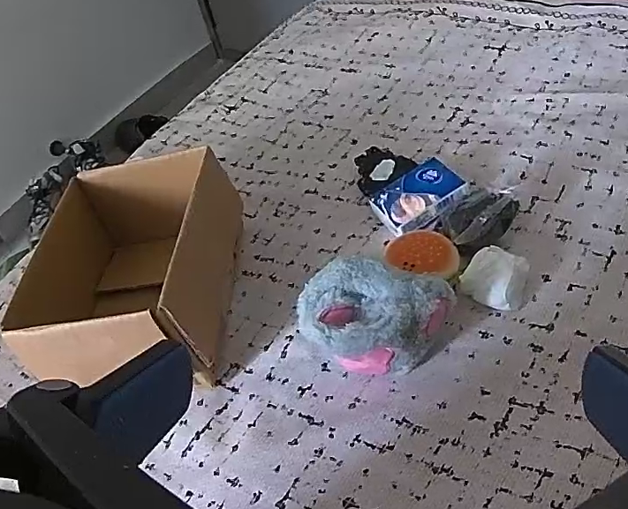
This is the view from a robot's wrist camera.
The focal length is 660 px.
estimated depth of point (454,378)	43.0 centimeters
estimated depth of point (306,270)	56.6 centimeters
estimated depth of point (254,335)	53.3 centimeters
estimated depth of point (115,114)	181.6 centimeters
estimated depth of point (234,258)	61.5 centimeters
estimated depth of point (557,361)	41.7 centimeters
